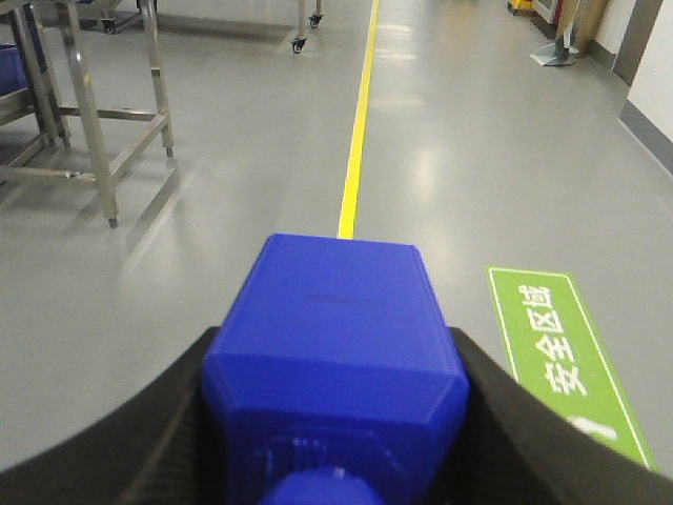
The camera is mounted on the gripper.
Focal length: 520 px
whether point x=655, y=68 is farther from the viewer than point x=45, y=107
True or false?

true

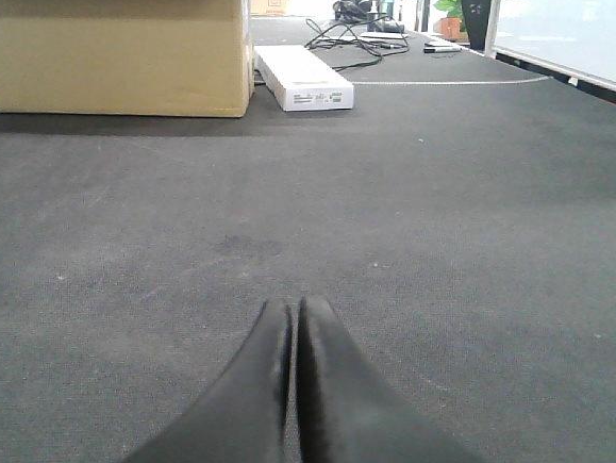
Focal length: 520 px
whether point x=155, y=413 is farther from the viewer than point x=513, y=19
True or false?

false

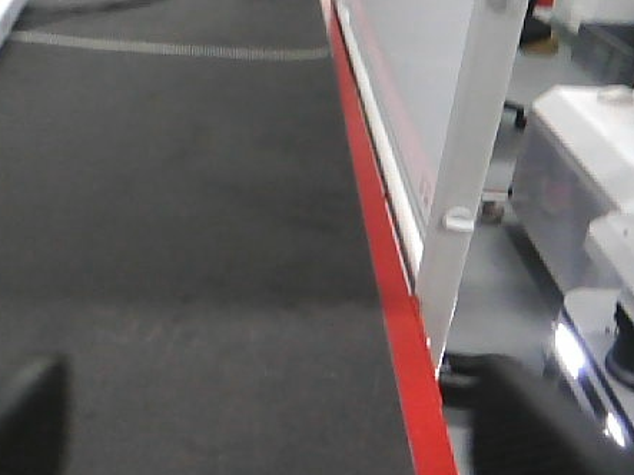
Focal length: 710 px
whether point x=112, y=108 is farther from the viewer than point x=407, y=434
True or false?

true

